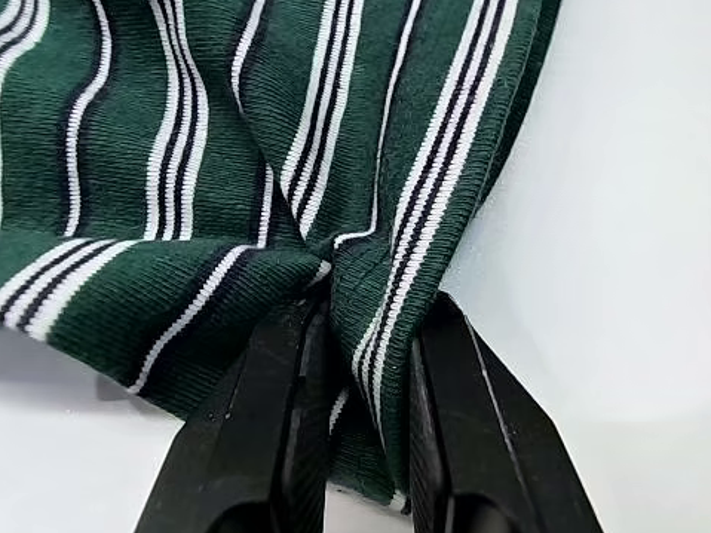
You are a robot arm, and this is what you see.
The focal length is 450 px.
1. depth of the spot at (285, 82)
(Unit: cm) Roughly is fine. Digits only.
10
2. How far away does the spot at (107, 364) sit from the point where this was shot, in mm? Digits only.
81
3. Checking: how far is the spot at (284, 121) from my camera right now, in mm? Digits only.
102
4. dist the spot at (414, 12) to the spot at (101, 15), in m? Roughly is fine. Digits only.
0.08
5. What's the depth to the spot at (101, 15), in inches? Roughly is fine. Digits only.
4
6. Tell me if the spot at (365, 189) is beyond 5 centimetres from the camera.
Yes
